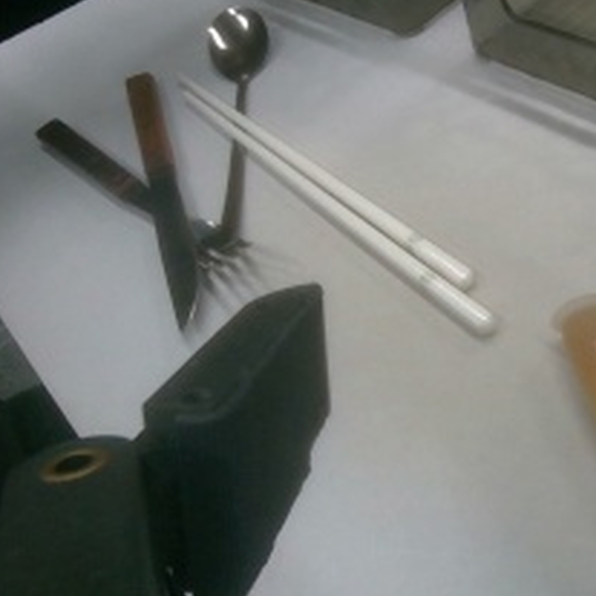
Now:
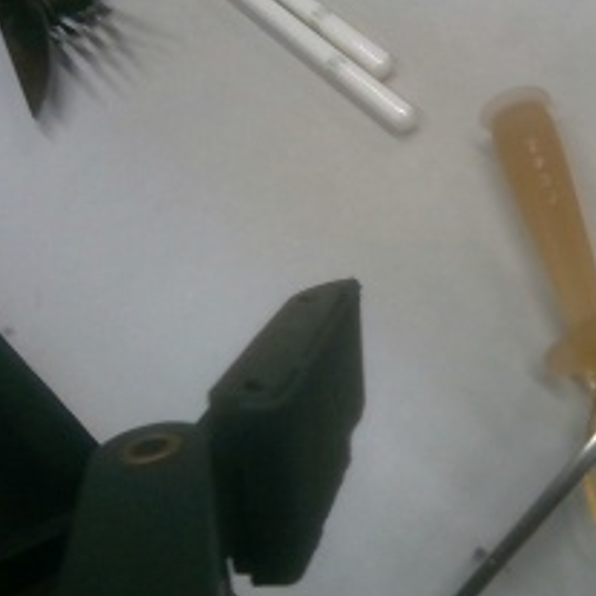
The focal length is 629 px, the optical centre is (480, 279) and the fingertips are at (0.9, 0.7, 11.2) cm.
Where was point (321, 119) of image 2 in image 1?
[414, 326]
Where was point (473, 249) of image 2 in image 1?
[550, 440]
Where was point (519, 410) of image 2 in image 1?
out of view
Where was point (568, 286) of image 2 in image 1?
out of view
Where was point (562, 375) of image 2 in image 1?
out of view
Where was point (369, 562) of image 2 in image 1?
out of view
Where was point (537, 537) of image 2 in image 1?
out of view
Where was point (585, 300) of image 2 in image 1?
out of view
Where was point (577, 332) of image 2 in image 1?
out of view
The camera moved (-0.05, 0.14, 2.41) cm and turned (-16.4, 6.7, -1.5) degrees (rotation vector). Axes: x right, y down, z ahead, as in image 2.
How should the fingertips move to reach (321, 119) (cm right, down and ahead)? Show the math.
Same point in image 1: (414, 326)
Lens distortion: small
With the camera's turn undone = (414, 326) rotated by (16.4, -6.7, 1.5) degrees = (337, 140)
Disparity in y = 140 - 119 = 21 px
Pixels from centre = 140 - 279 = -139 px
Depth = (focal length * move down - pixels from centre * move ahead) / disparity = (629 * 0.14 - (-139) * 2.41) / 21 = (88.06 - (-334.99)) / 21 = 423.05 / 21 = 20.1 cm
Right of the camera = (x - centre x) * depth / focal length = (321 - 480) * 20.1 / 629 = -5.1 cm
Down from the camera = (y - centre y) * depth / focal length = (119 - 279) * 20.1 / 629 = -5.1 cm
Offset = (right, down, depth) - fingertips = (-5.1, -5.1, 20.1) - (0.9, 0.7, 11.2) = (-6.0, -5.8, 8.9) cm
Would closing now pinch that exact spot? no
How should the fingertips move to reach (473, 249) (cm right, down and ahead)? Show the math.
Same point in image 1: (550, 440)
Lens distortion: small
With the camera's turn undone = (550, 440) rotated by (16.4, -6.7, 1.5) degrees = (473, 257)
Disparity in y = 257 - 249 = 8 px, too small to triangulate
Estimated depth ~ 17.8 cm
Right of the camera = (x - centre x) * depth / focal length = (473 - 480) * 17.8 / 629 = -0.2 cm
Down from the camera = (y - centre y) * depth / focal length = (249 - 279) * 17.8 / 629 = -0.8 cm
Offset = (right, down, depth) - fingertips = (-0.2, -0.8, 17.8) - (0.9, 0.7, 11.2) = (-1.1, -1.5, 6.6) cm
Would closing now pinch that exact spot? no
